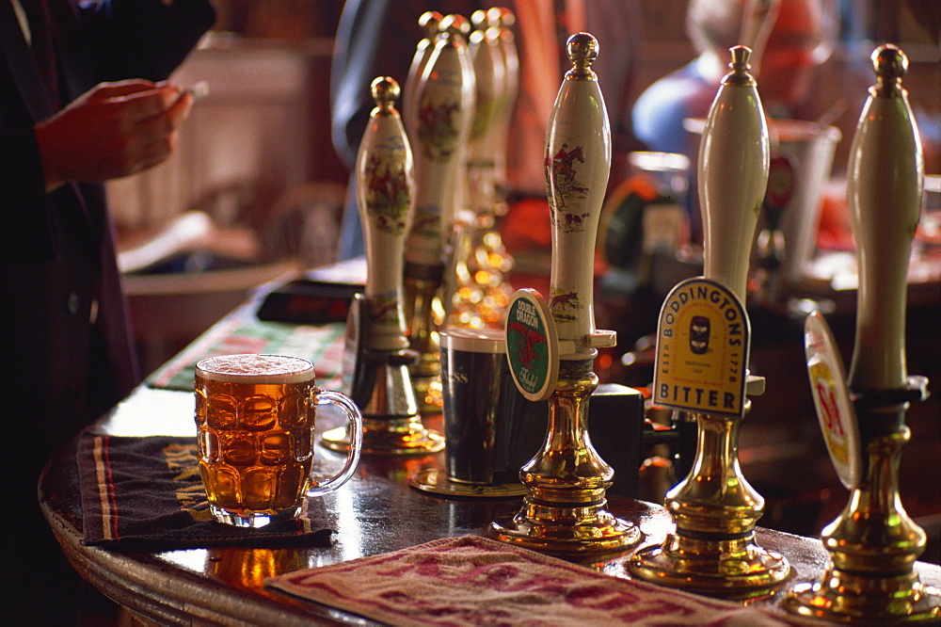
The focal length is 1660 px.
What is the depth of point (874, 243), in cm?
121.0
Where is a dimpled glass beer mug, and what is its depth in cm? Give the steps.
Position in the image: (263, 436)
Opposite edges: (256, 355), (269, 521)
Size in pixels = √((269 − 256)² + (521 − 355)²) = 167 px
True size ≈ 13.9 cm
Distance from the camera = focal length × true size / size in pixels = 1660 × 13.9 / 167 = 138.2 cm
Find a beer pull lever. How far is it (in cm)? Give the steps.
Position in the image: (716, 362)
Opposite edges: (705, 588), (735, 46)
Size in pixels = √((735 − 705)² + (588 − 46)²) = 543 px
True size ≈ 41.8 cm
Distance from the camera = focal length × true size / size in pixels = 1660 × 41.8 / 543 = 127.8 cm
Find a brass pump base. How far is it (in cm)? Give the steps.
Position in the image: (567, 481)
Opposite edges: (564, 554), (573, 361)
Size in pixels = √((573 − 564)² + (554 − 361)²) = 193 px
True size ≈ 16.0 cm
Distance from the camera = focal length × true size / size in pixels = 1660 × 16.0 / 193 = 137.6 cm
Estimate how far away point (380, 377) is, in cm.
172.0
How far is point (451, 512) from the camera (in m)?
1.46
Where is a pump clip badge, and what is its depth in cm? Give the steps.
Position in the image: (832, 400)
Opposite edges: (811, 313), (853, 489)
Size in pixels = √((853 − 811)² + (489 − 313)²) = 181 px
True size ≈ 13.3 cm
Distance from the camera = focal length × true size / size in pixels = 1660 × 13.3 / 181 = 122.0 cm
